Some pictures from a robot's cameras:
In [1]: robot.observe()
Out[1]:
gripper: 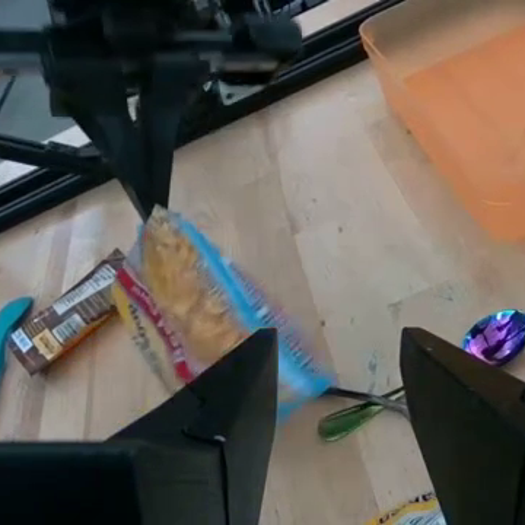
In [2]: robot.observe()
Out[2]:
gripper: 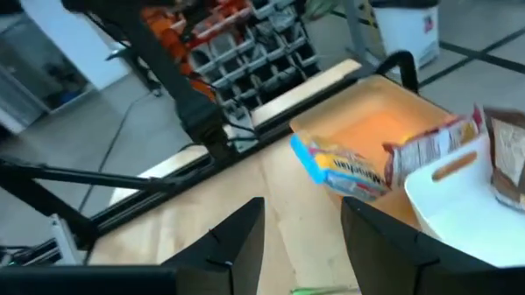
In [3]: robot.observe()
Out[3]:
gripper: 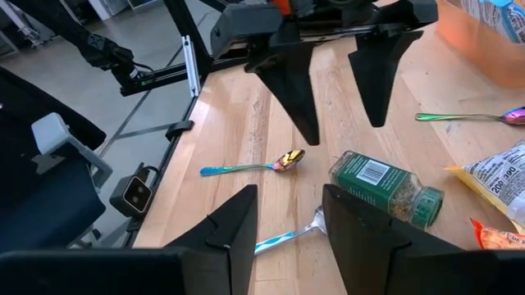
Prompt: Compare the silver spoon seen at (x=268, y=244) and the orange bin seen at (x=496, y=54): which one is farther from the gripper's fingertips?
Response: The orange bin.

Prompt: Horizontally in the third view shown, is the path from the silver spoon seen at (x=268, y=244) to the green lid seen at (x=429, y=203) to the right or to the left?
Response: Right.

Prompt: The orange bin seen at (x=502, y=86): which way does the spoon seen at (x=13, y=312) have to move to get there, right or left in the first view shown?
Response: Right.

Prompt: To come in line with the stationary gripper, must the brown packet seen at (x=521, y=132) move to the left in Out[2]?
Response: Yes.

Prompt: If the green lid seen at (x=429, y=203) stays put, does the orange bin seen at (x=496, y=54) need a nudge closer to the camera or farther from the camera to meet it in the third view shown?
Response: Closer.

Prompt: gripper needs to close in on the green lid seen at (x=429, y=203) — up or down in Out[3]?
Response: Down.

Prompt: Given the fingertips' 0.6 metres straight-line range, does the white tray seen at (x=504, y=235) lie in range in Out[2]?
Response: Yes.

